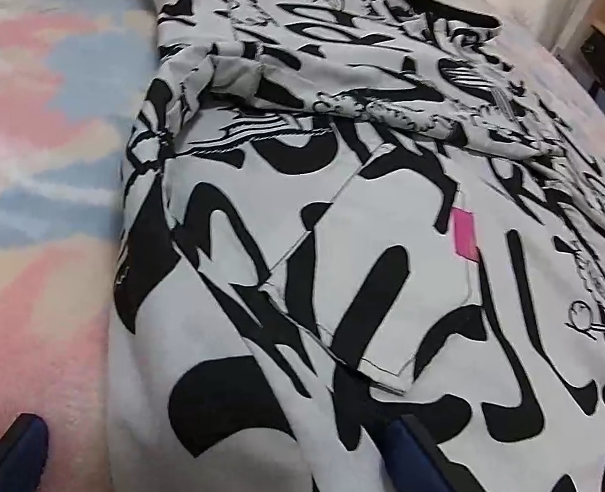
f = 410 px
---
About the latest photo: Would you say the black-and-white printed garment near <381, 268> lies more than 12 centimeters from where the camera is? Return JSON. {"value": true}
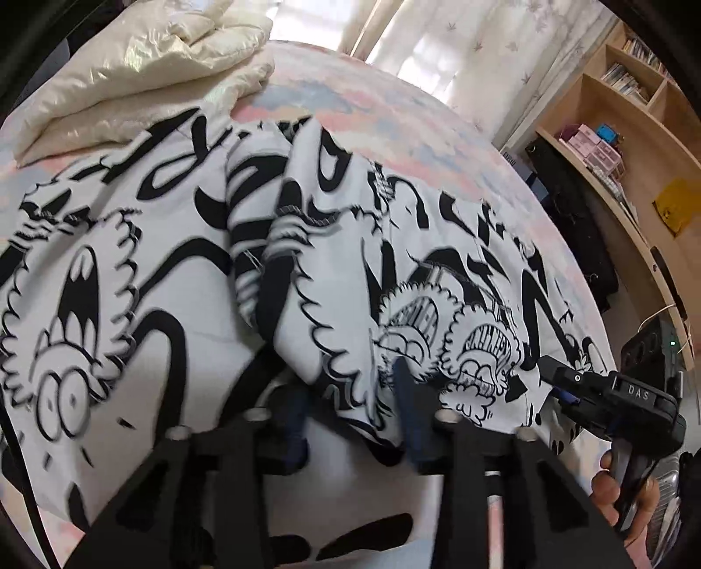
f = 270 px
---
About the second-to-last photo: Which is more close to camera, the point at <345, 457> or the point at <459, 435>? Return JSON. {"value": "point at <345, 457>"}
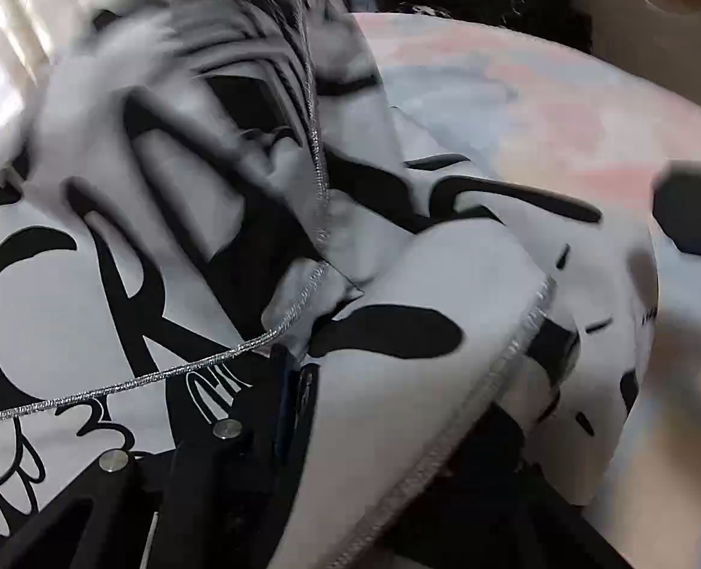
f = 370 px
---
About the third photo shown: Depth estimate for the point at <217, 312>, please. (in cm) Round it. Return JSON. {"value_cm": 12}
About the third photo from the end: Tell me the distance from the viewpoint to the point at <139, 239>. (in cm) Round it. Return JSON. {"value_cm": 11}
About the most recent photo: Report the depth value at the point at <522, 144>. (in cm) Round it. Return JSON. {"value_cm": 21}
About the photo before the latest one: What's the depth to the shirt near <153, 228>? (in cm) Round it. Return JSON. {"value_cm": 13}
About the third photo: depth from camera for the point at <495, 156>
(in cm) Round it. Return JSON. {"value_cm": 20}
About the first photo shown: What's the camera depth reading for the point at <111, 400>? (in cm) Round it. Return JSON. {"value_cm": 9}
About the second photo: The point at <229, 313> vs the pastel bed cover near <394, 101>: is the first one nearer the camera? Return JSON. {"value": true}
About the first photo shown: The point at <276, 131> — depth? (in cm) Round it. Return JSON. {"value_cm": 21}
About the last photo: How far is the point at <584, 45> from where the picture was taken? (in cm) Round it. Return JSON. {"value_cm": 56}
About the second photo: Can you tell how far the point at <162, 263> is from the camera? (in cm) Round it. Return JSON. {"value_cm": 13}
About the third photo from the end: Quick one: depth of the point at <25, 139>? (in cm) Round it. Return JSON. {"value_cm": 16}
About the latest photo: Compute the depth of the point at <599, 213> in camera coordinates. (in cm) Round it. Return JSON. {"value_cm": 16}
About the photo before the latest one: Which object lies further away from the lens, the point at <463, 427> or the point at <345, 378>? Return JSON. {"value": "point at <345, 378>"}
